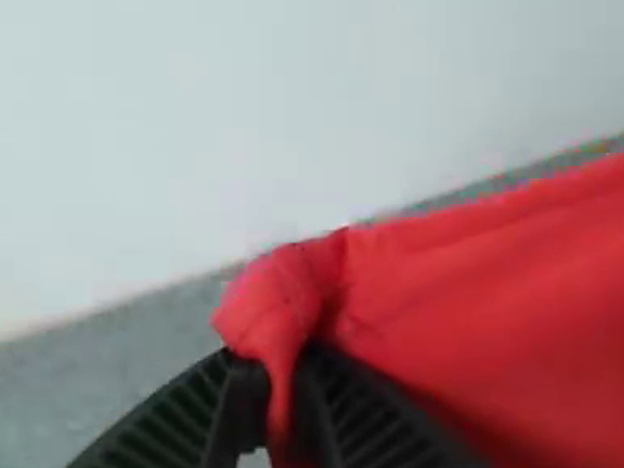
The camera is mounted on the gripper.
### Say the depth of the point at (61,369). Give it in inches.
23.4

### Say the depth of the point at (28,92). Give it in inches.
20.0

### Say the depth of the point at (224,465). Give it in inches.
4.2

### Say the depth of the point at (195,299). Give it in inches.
23.7

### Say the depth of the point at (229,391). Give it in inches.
4.5

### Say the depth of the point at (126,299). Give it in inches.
24.9

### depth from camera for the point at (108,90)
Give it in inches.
20.2

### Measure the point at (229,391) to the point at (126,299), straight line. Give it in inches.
21.3

